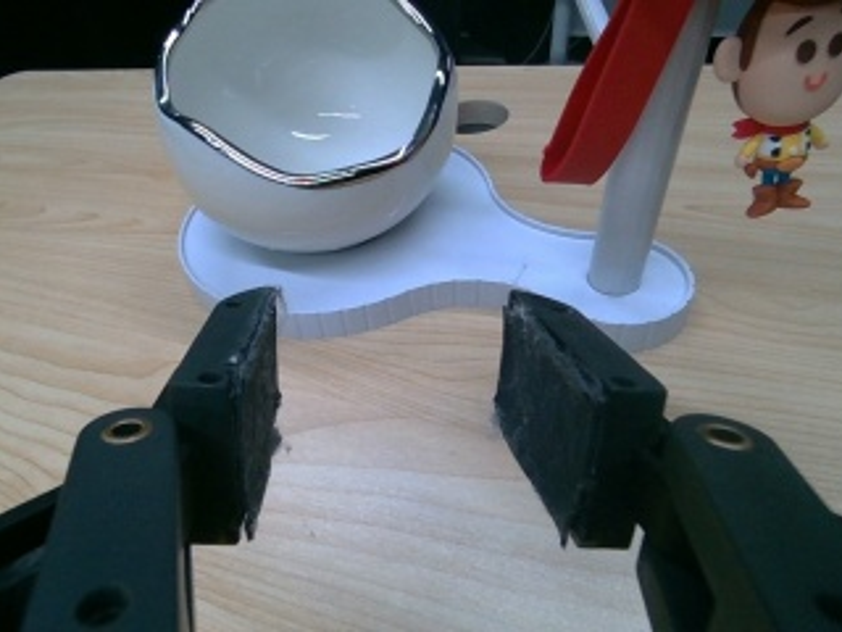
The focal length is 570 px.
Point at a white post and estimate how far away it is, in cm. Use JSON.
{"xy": [638, 183], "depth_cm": 19.3}
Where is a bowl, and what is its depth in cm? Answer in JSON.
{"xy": [309, 85], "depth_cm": 30.1}
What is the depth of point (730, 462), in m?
0.063
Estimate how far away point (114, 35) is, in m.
1.430
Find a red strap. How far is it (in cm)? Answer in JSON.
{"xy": [630, 56], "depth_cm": 14.6}
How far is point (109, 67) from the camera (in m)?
1.461
